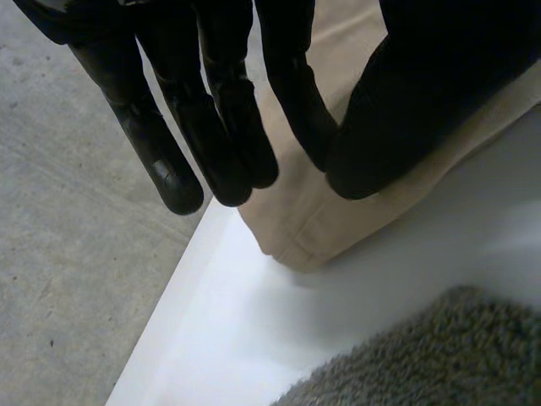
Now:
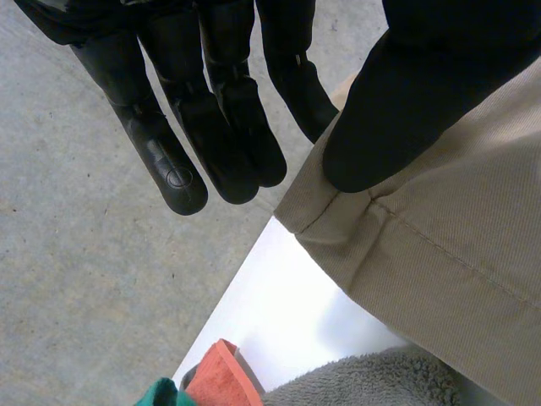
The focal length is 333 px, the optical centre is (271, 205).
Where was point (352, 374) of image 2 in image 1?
[348, 387]
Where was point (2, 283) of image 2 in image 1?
out of view
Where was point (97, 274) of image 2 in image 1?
out of view
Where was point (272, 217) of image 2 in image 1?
[188, 247]
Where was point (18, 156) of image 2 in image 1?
out of view
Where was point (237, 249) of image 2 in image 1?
[145, 293]
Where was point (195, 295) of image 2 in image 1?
[88, 366]
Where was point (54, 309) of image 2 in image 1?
out of view
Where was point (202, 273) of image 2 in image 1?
[97, 333]
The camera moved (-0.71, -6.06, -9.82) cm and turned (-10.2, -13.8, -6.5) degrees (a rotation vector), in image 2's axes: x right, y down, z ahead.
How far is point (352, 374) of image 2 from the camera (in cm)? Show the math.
In image 1: (348, 387)
Lens distortion: small
Corrected for the turn = (348, 387) rotated by (10.2, 13.8, 6.5) degrees = (410, 339)
Disparity in x = 410 − 352 = 58 px
Pixels from centre = 410 − 271 = 139 px
Depth = (focal length × move right − pixels from centre × move ahead) / disparity = (333 × (-0.71) − 139 × (-9.82)) / 58 = (-236.43 − (-1364.98)) / 58 = 1128.55 / 58 = 19.5 cm
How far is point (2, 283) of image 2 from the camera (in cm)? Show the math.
In image 1: out of view, so can't triangulate
Estimated depth ≈ 52.6 cm
